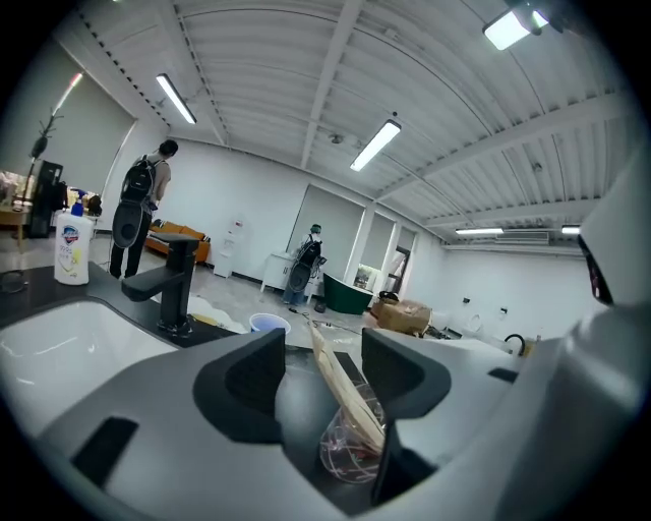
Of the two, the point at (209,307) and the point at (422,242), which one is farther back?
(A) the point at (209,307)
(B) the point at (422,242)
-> (B) the point at (422,242)
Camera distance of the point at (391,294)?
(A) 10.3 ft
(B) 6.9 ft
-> (A) 10.3 ft
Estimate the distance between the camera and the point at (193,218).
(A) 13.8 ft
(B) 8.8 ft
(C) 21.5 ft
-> (B) 8.8 ft
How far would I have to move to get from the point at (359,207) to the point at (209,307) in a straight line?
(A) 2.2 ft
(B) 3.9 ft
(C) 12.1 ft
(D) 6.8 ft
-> (C) 12.1 ft
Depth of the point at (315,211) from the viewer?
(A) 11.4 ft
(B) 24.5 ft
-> (A) 11.4 ft
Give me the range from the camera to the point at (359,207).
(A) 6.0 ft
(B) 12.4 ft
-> (B) 12.4 ft
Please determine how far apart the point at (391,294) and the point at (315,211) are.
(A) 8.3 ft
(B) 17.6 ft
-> (A) 8.3 ft
